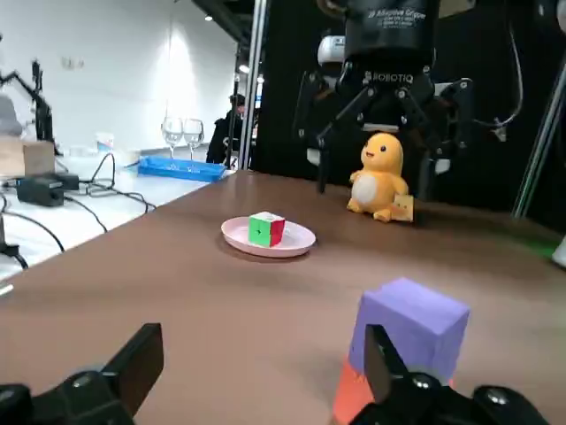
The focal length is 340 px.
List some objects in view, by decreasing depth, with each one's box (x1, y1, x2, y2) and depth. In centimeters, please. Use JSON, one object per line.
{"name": "wine glass", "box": [183, 119, 204, 160], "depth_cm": 132.7}
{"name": "wine glass", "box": [161, 117, 183, 158], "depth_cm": 131.0}
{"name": "blue plastic tray", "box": [138, 156, 226, 182], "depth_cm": 119.6}
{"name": "yellow plush toy", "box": [348, 133, 409, 222], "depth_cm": 93.9}
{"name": "cardboard box", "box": [0, 136, 55, 177], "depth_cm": 86.0}
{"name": "black power adapter", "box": [15, 176, 64, 207], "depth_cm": 68.8}
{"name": "pink plate", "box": [221, 217, 316, 258], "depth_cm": 67.8}
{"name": "rubik's cube", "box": [249, 212, 286, 247], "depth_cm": 62.7}
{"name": "orange block", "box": [333, 358, 374, 425], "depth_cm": 26.7}
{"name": "purple block", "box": [348, 278, 470, 382], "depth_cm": 21.8}

